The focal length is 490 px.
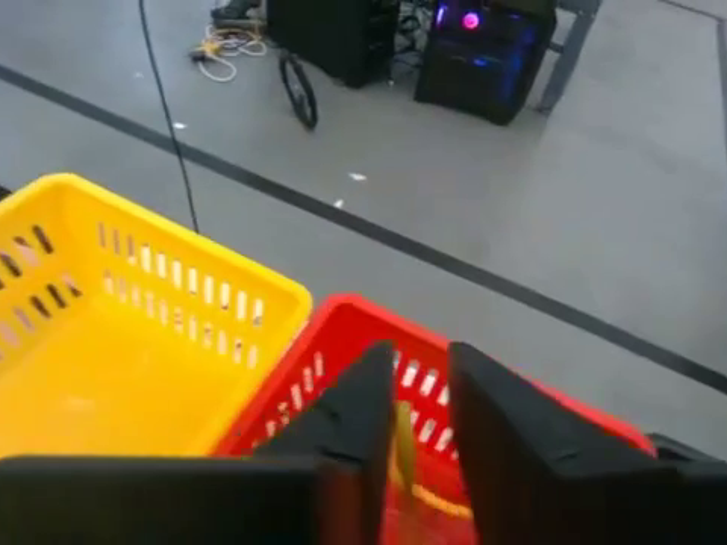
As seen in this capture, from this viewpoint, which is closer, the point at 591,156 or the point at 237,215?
the point at 237,215

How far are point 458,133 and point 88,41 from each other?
1652 millimetres

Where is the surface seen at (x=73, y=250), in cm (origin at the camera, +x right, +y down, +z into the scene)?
(-11.4, -0.9, 19.7)

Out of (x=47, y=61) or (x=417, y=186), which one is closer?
(x=417, y=186)

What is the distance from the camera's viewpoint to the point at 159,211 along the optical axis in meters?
1.572

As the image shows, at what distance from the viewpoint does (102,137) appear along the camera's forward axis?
5.804 feet

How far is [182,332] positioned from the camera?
0.663ft

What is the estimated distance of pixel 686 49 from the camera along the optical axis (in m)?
3.015

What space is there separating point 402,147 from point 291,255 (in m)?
0.723

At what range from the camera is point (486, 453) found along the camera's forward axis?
0.075 m

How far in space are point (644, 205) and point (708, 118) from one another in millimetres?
1014

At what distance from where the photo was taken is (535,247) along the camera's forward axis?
1659 millimetres

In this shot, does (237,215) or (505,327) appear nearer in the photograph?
(505,327)

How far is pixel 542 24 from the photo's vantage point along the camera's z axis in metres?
1.888

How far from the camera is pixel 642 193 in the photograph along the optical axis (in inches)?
76.76

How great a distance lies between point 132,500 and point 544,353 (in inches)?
57.64

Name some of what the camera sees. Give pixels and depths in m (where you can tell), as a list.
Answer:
- thin yellow band [402, 432]
- red basket [341, 336]: 0.169 m

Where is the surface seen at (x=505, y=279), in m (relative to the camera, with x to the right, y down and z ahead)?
(0.453, 0.022, 1.548)
